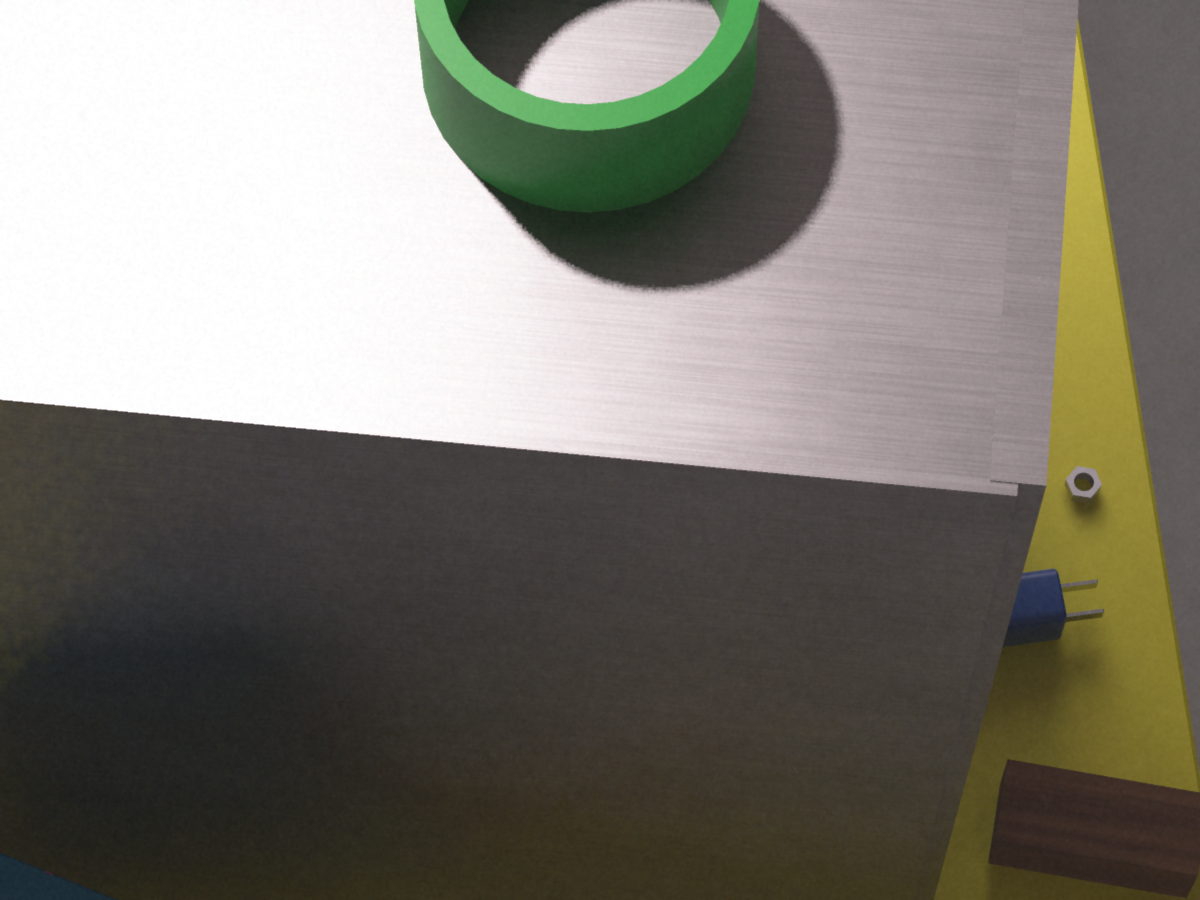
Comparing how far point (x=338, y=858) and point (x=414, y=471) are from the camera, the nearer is point (x=414, y=471).
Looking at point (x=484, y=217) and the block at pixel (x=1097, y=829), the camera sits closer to point (x=484, y=217).
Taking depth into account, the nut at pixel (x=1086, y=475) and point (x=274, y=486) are 0.6 m apart.
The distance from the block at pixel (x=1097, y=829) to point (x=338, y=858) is 0.3 m.
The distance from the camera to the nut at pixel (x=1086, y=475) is 1.6 m.
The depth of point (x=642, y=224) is 1.0 m.
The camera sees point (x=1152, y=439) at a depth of 2.3 m.
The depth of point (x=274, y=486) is 1.0 m.
